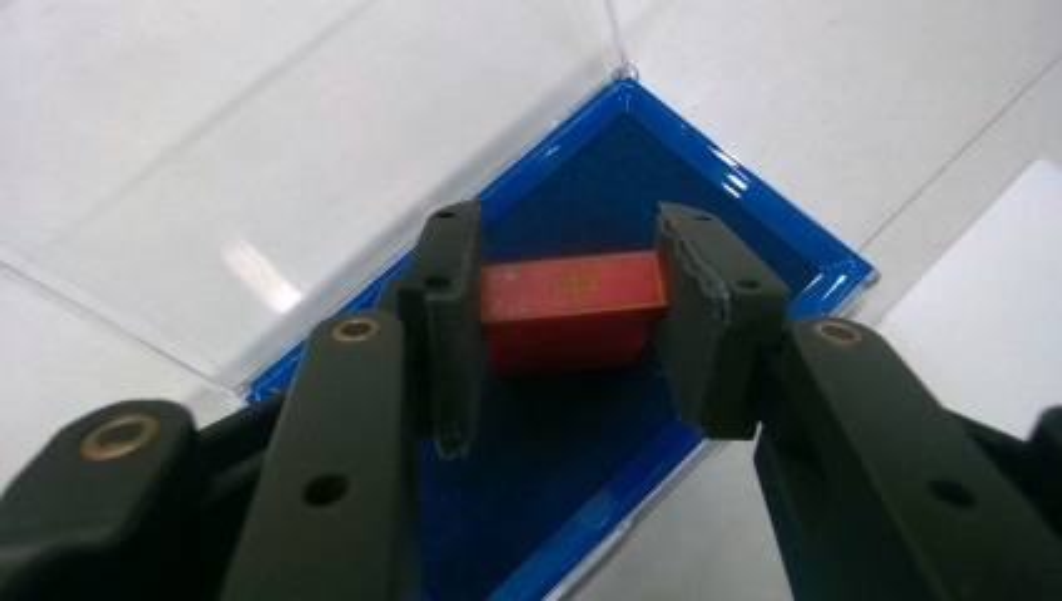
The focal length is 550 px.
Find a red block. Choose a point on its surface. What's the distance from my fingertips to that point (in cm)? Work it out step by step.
Where the fingertips would meet: at (555, 277), depth ≈ 10.8 cm
Red block: at (572, 309), depth ≈ 8.8 cm
Ahead = object depth - fingertip depth = 8.8 - 10.8 = -2.0 cm
Right of the fingertips ≈ 0.2 cm
Down from the fingertips ≈ 0.6 cm
Straight-line distance = √(ahead² + right² + down²) = √((-2.0)² + 0.2² + 0.6²) = 2.1 cm
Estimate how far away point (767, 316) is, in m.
0.076
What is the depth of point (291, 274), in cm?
16.1
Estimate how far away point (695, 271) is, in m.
0.084
